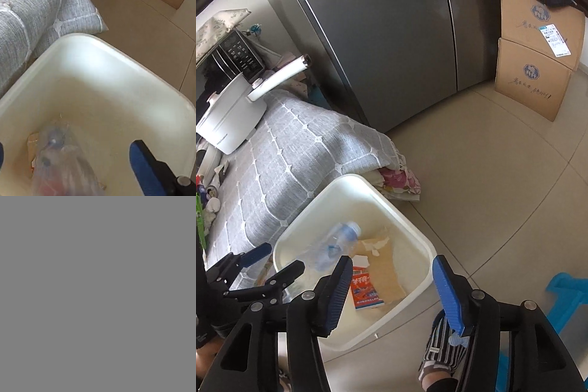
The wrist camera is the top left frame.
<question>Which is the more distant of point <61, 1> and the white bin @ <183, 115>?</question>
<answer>the white bin @ <183, 115></answer>
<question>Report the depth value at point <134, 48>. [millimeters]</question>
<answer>644 millimeters</answer>
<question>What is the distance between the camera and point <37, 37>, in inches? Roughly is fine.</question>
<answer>8 inches</answer>
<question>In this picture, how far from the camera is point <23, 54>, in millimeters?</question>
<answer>179 millimeters</answer>
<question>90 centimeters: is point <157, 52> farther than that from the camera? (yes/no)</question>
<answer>no</answer>
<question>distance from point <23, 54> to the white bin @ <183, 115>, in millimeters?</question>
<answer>222 millimeters</answer>
